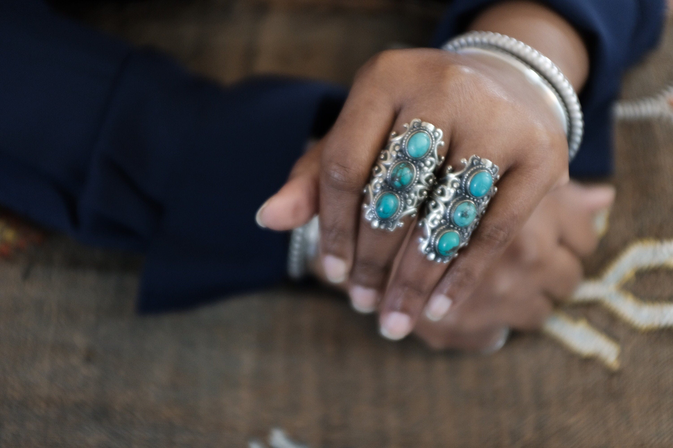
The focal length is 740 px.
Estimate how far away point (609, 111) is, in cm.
35.6
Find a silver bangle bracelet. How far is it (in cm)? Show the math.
Location: (539, 69)
Edges: (472, 31), (583, 120)
Span in the image = sqrt((583 - 472)^2 + (120 - 31)^2) = 142 px
Actual span ≈ 5.8 cm
Distance from the camera = focal length * actual span / span in the image = 740 * 5.8 / 142 = 30.2 cm
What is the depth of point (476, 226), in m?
0.268
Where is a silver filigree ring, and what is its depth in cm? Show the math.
Location: (403, 175)
Edges: (376, 228), (429, 124)
Span in the image = sqrt((429 - 376)^2 + (228 - 124)^2) = 117 px
Actual span ≈ 4.1 cm
Distance from the camera = focal length * actual span / span in the image = 740 * 4.1 / 117 = 25.9 cm
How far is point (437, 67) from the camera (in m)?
0.266
